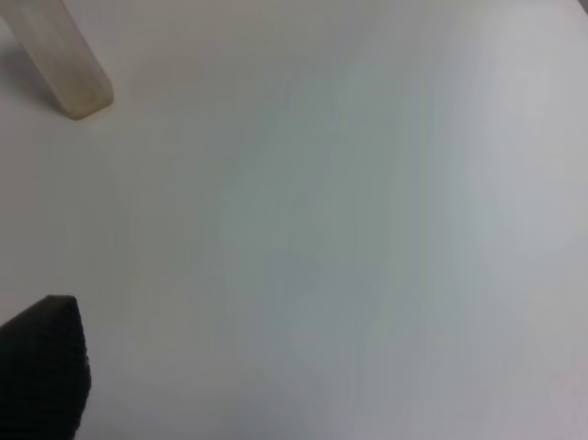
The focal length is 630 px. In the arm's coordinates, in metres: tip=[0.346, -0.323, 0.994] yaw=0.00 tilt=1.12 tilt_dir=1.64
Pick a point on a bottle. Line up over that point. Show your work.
Bottle: pixel (55, 44)
Going straight down, the gripper lands: below the image
Gap right in the image ≈ -0.227 m
Gap up in the image ≈ 0.355 m
Image right, in the arm's axes = (cos(yaw), sin(yaw)) = (cos(0.00), sin(0.00)) = (1.000, 0.000)
Image up, in the arm's axes = (-sin(yaw), cos(yaw)) = (0.000, 1.000)
Move = gap right × image right + gap up × image up = -0.227 × (1.000, 0.000) + 0.355 × (0.000, 1.000) = (-0.227, 0.355) m
Target = tip + move = (0.346, -0.323) + (-0.227, 0.355) = (0.119, 0.032) m
Length of the move = √((-0.227)² + 0.355²) = 0.421 m
Lined up already (within 0.02 m)? 0.421 ≥ 0.02, so no
